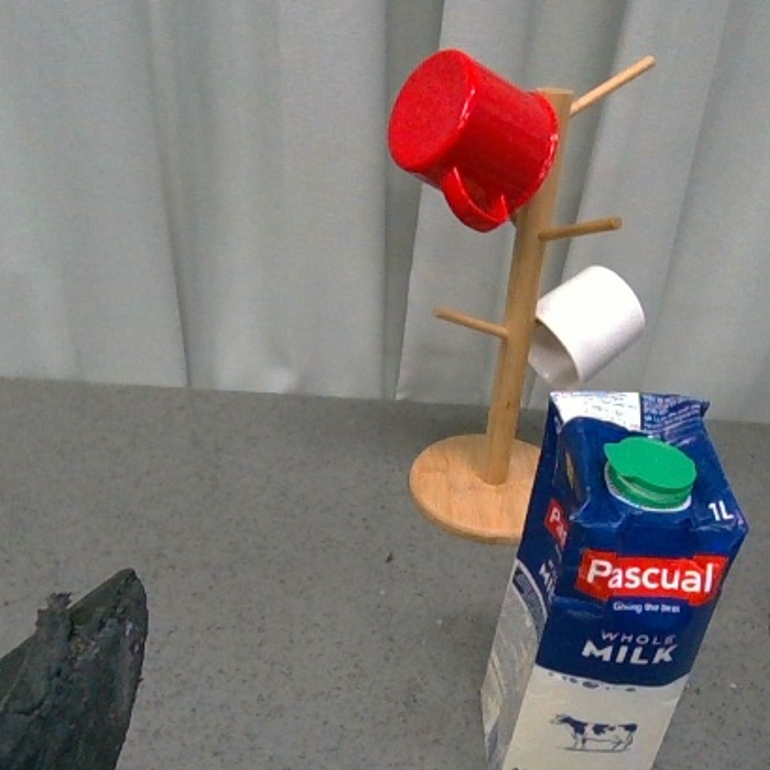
### Scanning upward from the bottom edge of the image, which of the white cup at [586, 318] or the green cap at [654, 474] do you hit last?
A) the green cap
B) the white cup
B

### On which side should I place a label so it sits over the white cup, right or left?
A) right
B) left
A

### With y growing downward, would a filter keeping objects whose y is smaller than the y of the red mug keep the white cup?
A) yes
B) no
B

### To approach the green cap at [654, 474], should a gripper at the image's centre head left or right in the picture?
A) left
B) right
B

### Someone ordered these by distance from the lens, farthest first: the green cap at [654, 474], then the white cup. Is that wrong or correct?
A) wrong
B) correct
A

### Quick one: tapping the white cup to move it farther from the red mug. left or right side, as seen in the image?
A) right
B) left
B

